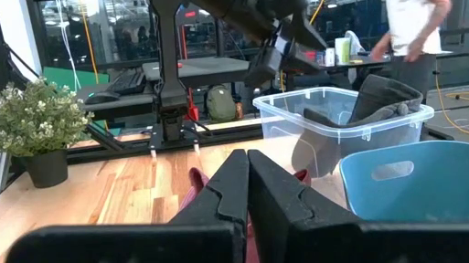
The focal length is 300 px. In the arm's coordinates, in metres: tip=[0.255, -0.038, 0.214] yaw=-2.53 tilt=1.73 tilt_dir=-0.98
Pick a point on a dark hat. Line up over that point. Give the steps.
Dark hat: at (386, 98)
Where the gripper would land: below the image
Gap right in the image ≈ 0.245 m
Gap up in the image ≈ 0.356 m
Image right, in the arm's axes = (cos(yaw), sin(yaw)) = (cos(-2.53), sin(-2.53)) = (-0.819, -0.574)
Image up, in the arm's axes = (-sin(yaw), cos(yaw)) = (0.574, -0.819)
Move = gap right × image right + gap up × image up = 0.245 × (-0.819, -0.574) + 0.356 × (0.574, -0.819) = (0.004, -0.432) m
Target = tip + move = (0.255, -0.038) + (0.004, -0.432) = (0.259, -0.470) m
Length of the move = √(0.004² + (-0.432)²) = 0.432 m
Lined up before moving (within 0.02 m)? 0.432 ≥ 0.02, so no
